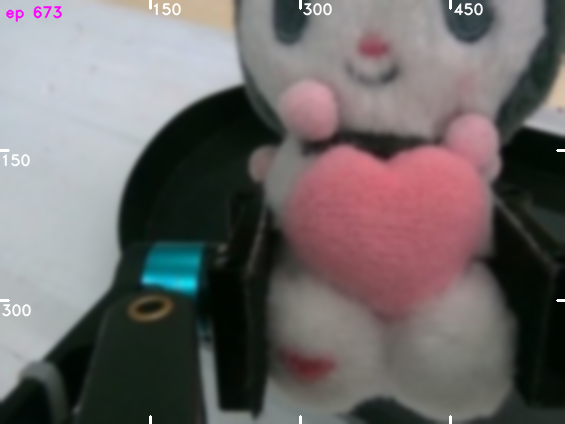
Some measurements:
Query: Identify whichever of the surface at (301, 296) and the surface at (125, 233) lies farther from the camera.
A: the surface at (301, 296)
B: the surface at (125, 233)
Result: B
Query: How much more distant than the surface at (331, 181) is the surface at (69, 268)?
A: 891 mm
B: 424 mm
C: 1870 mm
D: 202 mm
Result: D
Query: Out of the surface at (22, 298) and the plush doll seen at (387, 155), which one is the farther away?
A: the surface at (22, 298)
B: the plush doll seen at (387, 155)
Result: A
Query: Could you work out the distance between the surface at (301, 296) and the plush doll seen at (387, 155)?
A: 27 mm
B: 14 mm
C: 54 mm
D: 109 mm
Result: A
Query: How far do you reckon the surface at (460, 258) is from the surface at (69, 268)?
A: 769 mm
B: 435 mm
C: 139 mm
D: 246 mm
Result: D
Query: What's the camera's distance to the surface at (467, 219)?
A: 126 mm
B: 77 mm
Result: B
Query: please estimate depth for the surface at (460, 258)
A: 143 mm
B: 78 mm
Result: B
